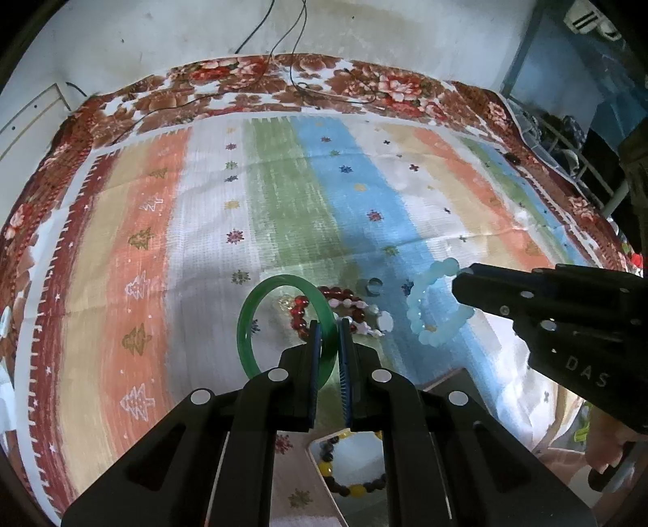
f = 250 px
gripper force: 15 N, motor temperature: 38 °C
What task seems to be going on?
Picking up or sorting bracelets
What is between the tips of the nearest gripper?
A green bangle
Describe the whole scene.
A table is covered with a striped cloth dotted with small stars and trees, with a red floral pattern around its edge. Several bracelets lie on or are held above it, and a black gripper reaches in from the bottom. Another black gripper, with a hand near it, comes in from the right holding a pale beaded bracelet.
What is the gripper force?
The gripper force is 15 N.
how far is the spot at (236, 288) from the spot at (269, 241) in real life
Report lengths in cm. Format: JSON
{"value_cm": 7.4}
